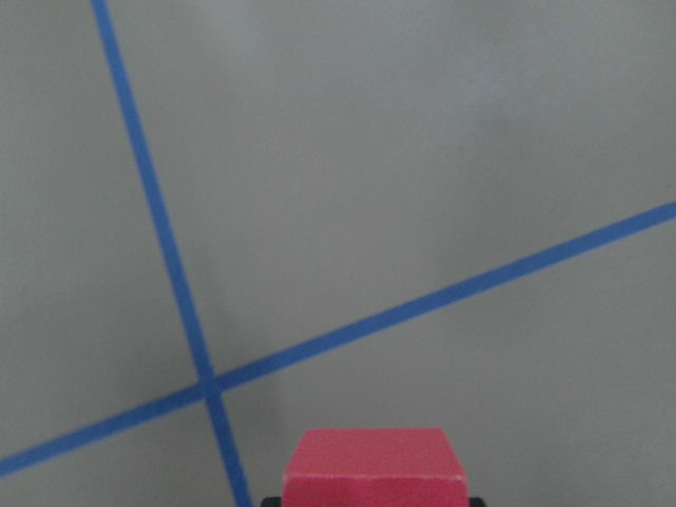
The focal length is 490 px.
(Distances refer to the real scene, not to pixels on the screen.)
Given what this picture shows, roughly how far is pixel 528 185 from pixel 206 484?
25.8 cm

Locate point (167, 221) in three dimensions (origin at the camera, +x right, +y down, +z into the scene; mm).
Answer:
(-105, -21, 301)

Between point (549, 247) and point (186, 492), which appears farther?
point (549, 247)

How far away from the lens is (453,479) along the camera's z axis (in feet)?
0.43

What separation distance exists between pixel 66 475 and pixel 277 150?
0.23 meters

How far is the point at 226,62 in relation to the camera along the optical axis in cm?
32.1

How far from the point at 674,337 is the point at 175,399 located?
0.952ft

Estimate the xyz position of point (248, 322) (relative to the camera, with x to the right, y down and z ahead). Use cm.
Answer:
(-5.3, 4.0, 28.9)

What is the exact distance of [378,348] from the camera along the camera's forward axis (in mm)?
285

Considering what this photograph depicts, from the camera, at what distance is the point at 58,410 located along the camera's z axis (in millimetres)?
281

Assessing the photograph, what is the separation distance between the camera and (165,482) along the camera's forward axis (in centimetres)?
27.3

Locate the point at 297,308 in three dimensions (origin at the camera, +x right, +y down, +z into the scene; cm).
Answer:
(-2.4, 3.2, 29.0)

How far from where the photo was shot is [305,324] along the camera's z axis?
0.29 m

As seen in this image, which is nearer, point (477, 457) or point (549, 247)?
point (477, 457)

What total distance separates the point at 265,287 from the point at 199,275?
4.1cm

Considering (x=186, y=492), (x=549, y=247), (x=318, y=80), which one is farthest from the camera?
(x=318, y=80)

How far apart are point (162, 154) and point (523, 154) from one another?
22.7cm

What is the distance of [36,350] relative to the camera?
28.8 cm

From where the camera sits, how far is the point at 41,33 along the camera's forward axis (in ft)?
1.07

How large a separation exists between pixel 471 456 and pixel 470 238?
0.410 feet

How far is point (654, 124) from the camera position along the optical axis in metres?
0.31

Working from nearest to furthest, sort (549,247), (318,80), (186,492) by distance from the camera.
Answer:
(186,492) < (549,247) < (318,80)

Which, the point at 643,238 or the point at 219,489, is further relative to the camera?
the point at 643,238
